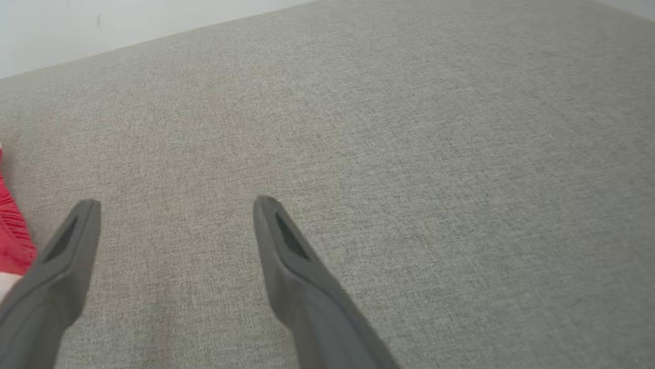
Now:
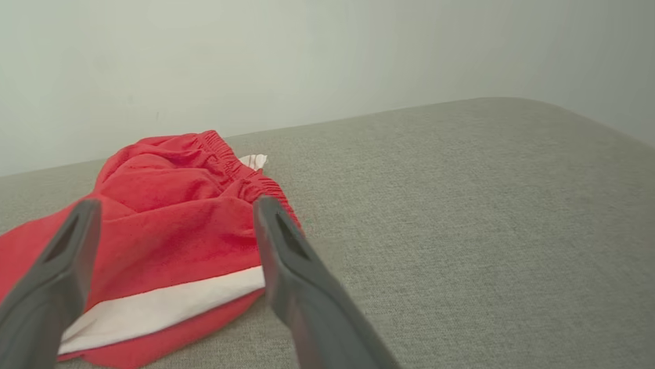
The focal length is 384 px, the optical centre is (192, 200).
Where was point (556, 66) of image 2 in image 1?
out of view
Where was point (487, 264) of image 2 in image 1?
[442, 121]
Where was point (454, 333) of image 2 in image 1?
[405, 190]
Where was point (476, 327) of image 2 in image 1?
[429, 181]
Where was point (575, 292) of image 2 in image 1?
[536, 139]
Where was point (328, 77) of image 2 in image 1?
out of view
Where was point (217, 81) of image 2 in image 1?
out of view
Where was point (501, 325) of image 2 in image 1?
[456, 177]
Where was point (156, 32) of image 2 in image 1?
out of view
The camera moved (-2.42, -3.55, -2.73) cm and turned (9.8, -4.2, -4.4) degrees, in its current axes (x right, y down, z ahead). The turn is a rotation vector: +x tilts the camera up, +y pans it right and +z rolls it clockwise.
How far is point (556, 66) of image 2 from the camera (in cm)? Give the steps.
Same point in image 1: out of view, so can't triangulate
Estimated depth ≈ 55.3 cm
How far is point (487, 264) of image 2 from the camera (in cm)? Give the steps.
Same point in image 1: (442, 121)
Lens distortion: small
Without the rotation = (442, 121) rotated by (-9.8, 4.2, 4.4) degrees = (483, 206)
Shift in y = 206 − 264 = -58 px
Pixels from centre = 206 − 200 = 6 px
Depth = (focal length × move down − pixels from centre × move ahead) ÷ shift = (384 × (-3.55) − 6 × (-2.73)) ÷ (-58) = (-1363.2 − (-16.38)) ÷ (-58) = -1346.82 ÷ (-58) = 23.2 cm
